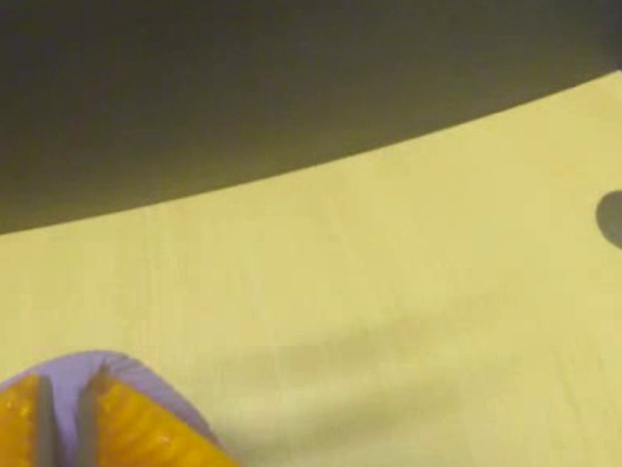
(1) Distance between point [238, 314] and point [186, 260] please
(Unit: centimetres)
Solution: About 5.0 centimetres apart.
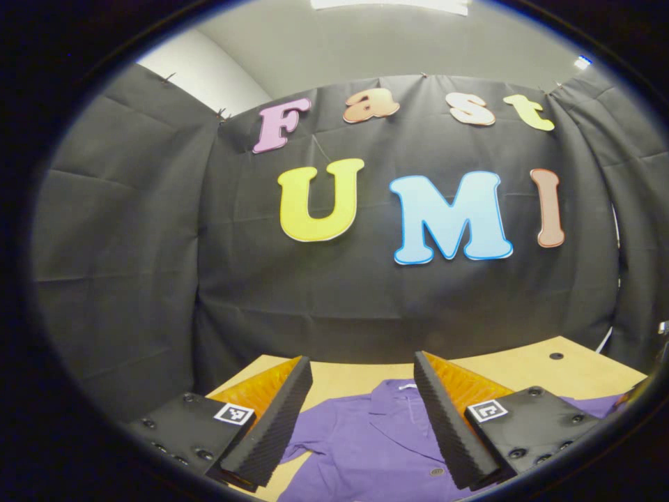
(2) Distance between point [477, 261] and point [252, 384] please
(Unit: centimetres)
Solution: About 71.4 centimetres apart.
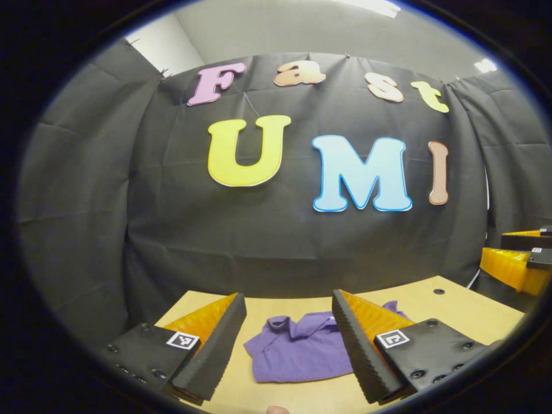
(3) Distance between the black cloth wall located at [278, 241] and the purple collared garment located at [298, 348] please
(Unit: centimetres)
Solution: About 42.3 centimetres apart.
